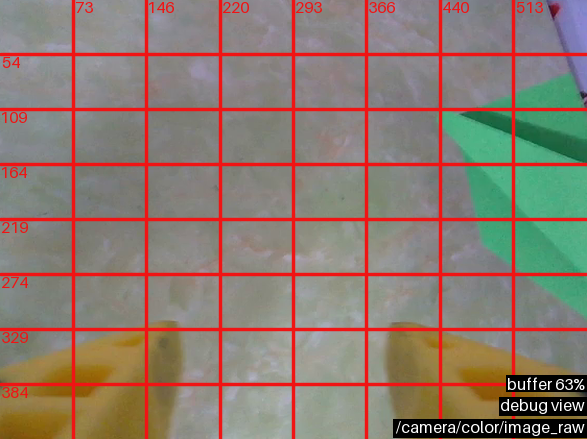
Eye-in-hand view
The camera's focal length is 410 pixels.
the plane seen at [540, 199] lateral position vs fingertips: 16.6 centimeters right.
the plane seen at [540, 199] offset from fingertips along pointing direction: 16.2 centimeters.
